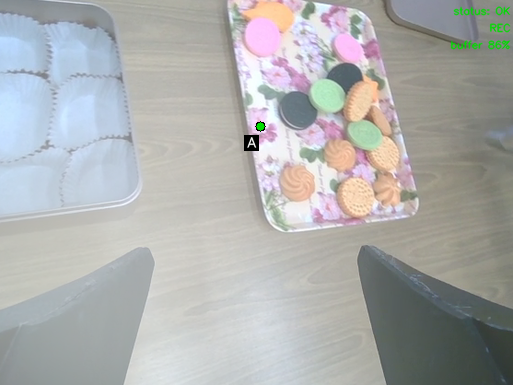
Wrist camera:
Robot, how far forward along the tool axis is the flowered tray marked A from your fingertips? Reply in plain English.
Still 25.5 cm.
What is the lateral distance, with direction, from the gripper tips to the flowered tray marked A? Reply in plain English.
That's 0.5 cm to the right.
